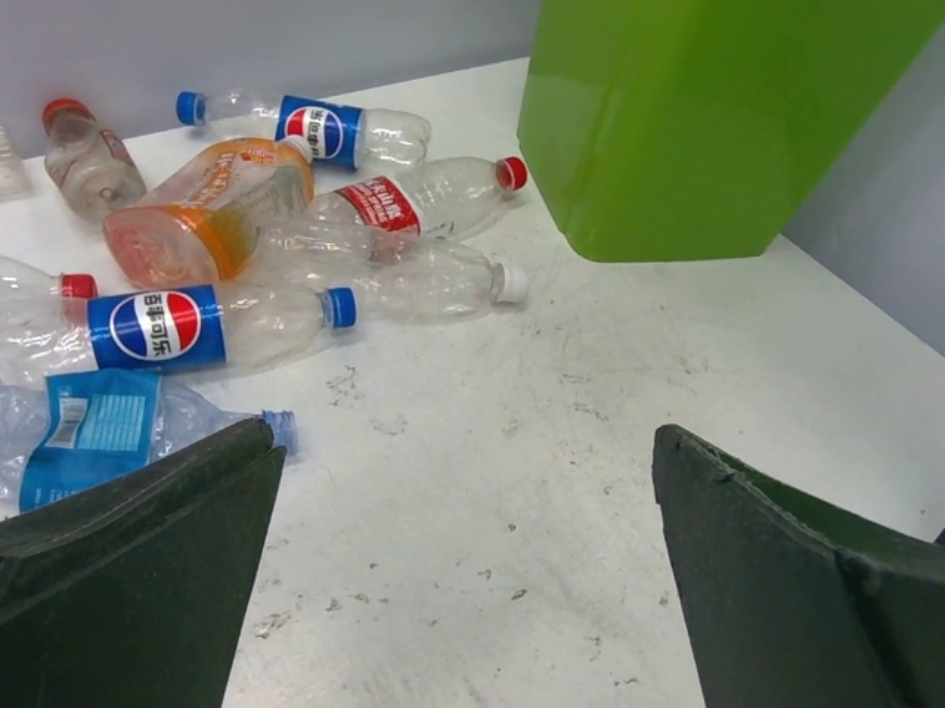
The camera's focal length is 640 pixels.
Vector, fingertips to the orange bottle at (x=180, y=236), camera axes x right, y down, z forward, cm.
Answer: (-20.1, -10.2, 28.3)
